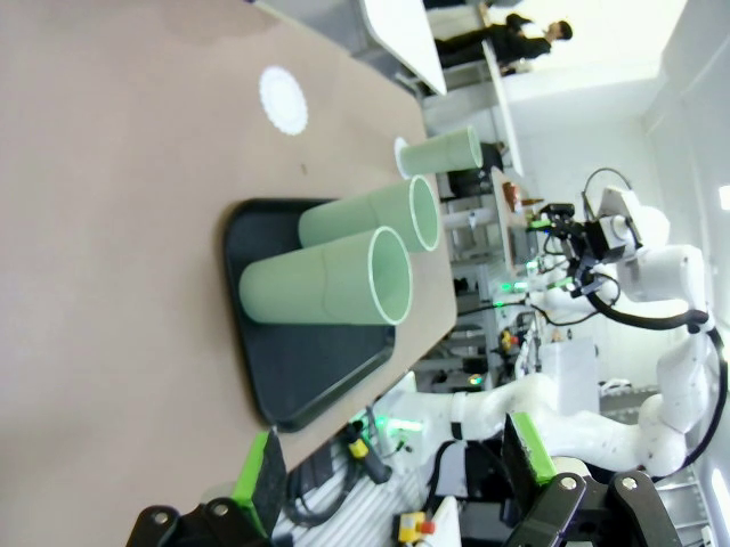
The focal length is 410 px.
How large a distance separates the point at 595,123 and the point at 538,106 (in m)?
0.968

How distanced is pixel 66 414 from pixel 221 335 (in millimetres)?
176

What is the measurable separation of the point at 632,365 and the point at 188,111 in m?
4.940

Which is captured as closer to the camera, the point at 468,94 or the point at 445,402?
the point at 445,402

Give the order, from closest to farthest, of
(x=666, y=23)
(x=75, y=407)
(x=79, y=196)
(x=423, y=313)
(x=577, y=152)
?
(x=75, y=407), (x=79, y=196), (x=423, y=313), (x=666, y=23), (x=577, y=152)

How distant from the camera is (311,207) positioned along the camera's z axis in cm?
53.3

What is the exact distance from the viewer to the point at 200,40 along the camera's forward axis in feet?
1.254

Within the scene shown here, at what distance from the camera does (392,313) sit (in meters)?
0.377

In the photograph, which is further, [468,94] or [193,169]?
[468,94]

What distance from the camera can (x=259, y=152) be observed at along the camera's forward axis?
1.522 feet

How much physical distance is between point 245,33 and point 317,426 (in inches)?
20.05

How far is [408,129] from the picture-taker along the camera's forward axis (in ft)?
3.017

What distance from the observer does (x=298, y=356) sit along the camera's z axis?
48.4 centimetres

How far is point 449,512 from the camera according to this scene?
42.76 inches

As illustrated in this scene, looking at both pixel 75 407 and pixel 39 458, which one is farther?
pixel 75 407

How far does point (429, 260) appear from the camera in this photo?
0.922 m

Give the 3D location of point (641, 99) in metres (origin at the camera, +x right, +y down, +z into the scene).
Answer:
(2.891, -1.882, 3.349)

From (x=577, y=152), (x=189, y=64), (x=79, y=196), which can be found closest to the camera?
(x=79, y=196)

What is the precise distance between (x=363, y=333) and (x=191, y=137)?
379 mm

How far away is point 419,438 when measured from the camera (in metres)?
0.907

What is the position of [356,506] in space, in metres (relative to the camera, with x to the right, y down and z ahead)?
(-0.017, 0.486, 0.798)

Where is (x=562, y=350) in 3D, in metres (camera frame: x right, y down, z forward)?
(1.169, 0.416, 2.232)

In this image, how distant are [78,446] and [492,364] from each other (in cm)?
221.7
